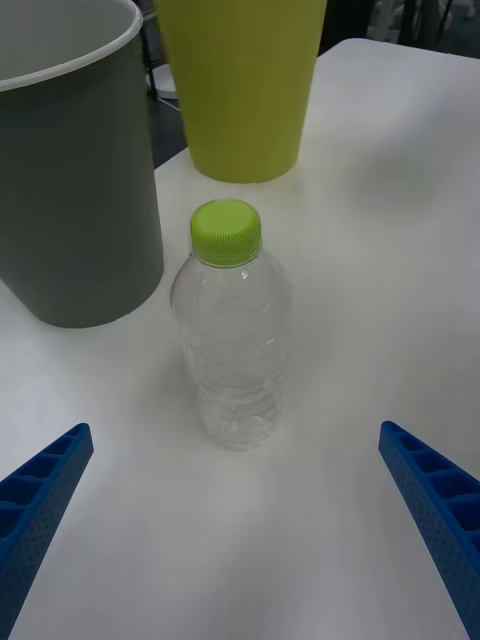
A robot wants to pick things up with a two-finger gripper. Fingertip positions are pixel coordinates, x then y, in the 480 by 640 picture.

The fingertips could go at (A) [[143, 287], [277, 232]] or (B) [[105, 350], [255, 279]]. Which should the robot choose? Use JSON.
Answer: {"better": "A", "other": "finger_hits_object"}

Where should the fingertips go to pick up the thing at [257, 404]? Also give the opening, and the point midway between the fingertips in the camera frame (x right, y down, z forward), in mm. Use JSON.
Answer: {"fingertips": [[163, 272], [290, 275]], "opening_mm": 61, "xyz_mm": [-6, -23, 188]}

